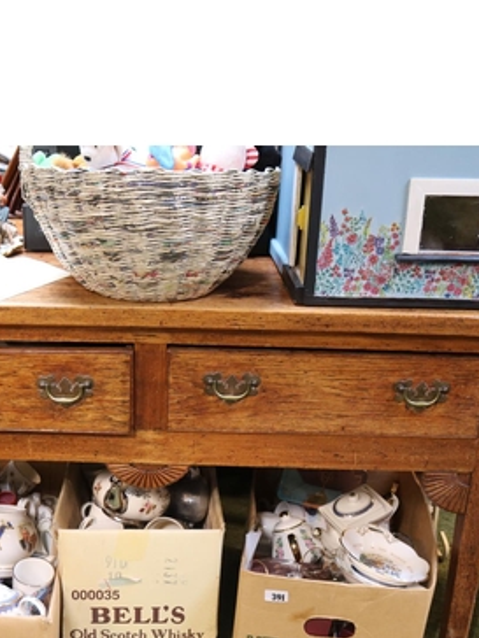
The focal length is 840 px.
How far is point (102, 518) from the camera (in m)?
1.633
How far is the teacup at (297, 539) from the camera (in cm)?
166.1
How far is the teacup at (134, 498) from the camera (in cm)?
164.0
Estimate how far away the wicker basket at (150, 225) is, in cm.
125.2
